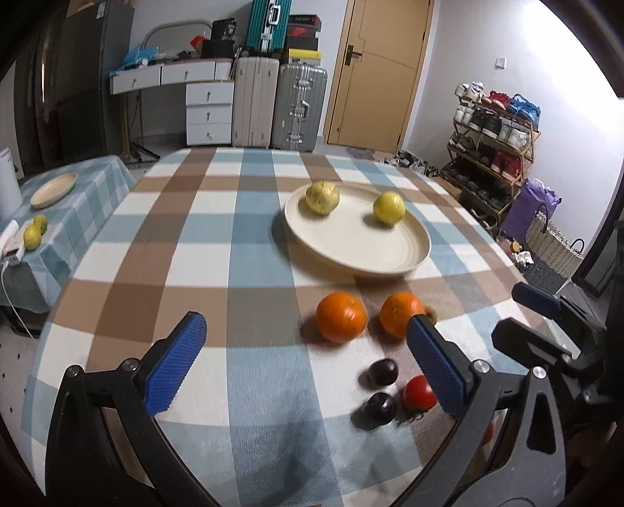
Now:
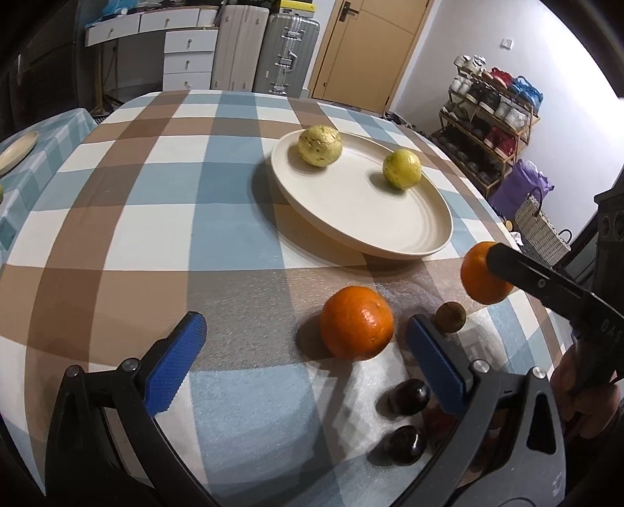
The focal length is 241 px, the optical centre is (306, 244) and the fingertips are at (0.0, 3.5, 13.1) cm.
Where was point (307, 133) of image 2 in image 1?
[311, 188]
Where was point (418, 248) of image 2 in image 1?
[399, 269]
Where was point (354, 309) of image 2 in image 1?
[337, 306]
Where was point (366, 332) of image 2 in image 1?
[346, 322]
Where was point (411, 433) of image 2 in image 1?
[382, 397]
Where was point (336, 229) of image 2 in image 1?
[332, 258]
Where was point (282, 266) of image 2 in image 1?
[293, 284]
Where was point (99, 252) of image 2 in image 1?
[161, 274]
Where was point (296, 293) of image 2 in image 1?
[302, 301]
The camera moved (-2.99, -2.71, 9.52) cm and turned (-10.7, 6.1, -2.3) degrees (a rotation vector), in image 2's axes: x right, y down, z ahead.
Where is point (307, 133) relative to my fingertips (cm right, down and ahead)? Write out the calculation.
Match in image 1: (311, 188)
Lens distortion: small
With the camera's turn undone = (311, 188) rotated by (10.7, -6.1, 2.3) degrees = (288, 137)
Shift in x = 288 - 307 = -19 px
Pixels from centre = 288 - 306 = -18 px
Depth = (focal length * move right - pixels from centre * move ahead) / shift = (241 * (-2.99) - (-18) * 9.52) / (-19) = (-720.59 - (-171.36)) / (-19) = -549.23 / (-19) = 28.9 cm
Right of the camera ≈ 0.2 cm
Down from the camera ≈ -14.5 cm
From the fingertips = (right, down, depth) - fingertips = (0.2, -14.5, 28.9) - (0.0, 3.5, 13.1) = (0.2, -18.0, 15.8) cm
If I closed now, would that point be between the fingertips? no
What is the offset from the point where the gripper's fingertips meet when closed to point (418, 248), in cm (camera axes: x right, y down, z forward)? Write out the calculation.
Match in image 1: (399, 269)
Lens distortion: small
With the camera's turn undone = (399, 269) rotated by (10.7, -6.1, 2.3) degrees = (370, 227)
Shift in x = 370 - 418 = -48 px
Pixels from centre = 370 - 306 = 64 px
Depth = (focal length * move right - pixels from centre * move ahead) / shift = (241 * (-2.99) - 64 * 9.52) / (-48) = (-720.59 - 609.28) / (-48) = -1329.87 / (-48) = 27.7 cm
Right of the camera ≈ 14.0 cm
Down from the camera ≈ 0.4 cm
From the fingertips = (right, down, depth) - fingertips = (14.0, 0.4, 27.7) - (0.0, 3.5, 13.1) = (14.0, -3.1, 14.6) cm
If I closed now, would that point be between the fingertips? no
